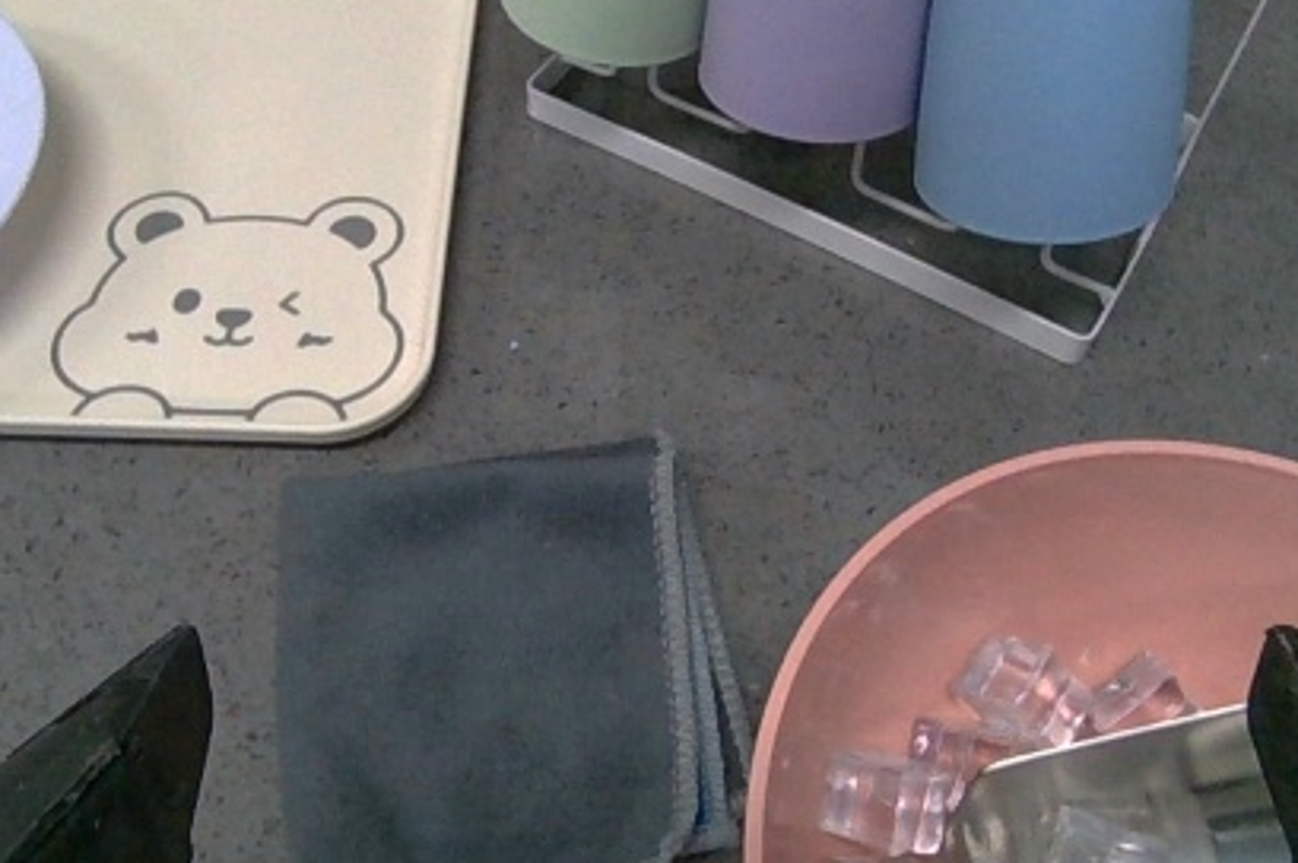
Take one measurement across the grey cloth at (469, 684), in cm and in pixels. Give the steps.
Physical span ≈ 12.2 cm
Edges: (278, 705), (726, 656)
Span in the image = √((726 − 278)² + (705 − 656)²) = 451 px
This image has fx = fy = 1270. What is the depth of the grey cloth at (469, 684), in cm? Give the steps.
Distance from the camera = focal length × physical span / span in the image = 1270 × 12.2 / 451 = 34.4 cm
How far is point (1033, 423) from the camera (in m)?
0.409
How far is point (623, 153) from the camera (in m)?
0.481
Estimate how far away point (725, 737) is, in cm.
33.8
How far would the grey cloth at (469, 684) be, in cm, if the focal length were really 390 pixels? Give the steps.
Distance from the camera = focal length × physical span / span in the image = 390 × 12.2 / 451 = 10.5 cm
